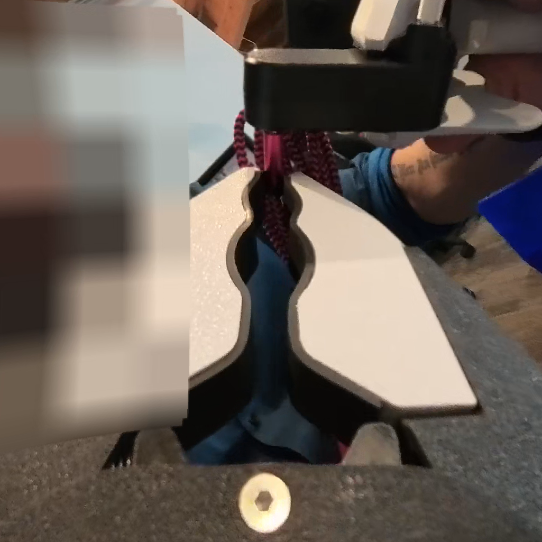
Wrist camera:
Judging by eye, point (x=310, y=162) is 13.4 cm from the camera.
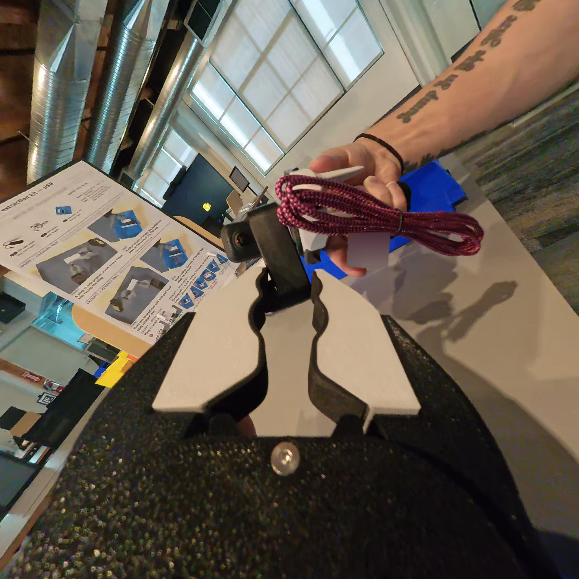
Judging by eye, the grey table at (x=469, y=329) is 24.8 cm from the camera.
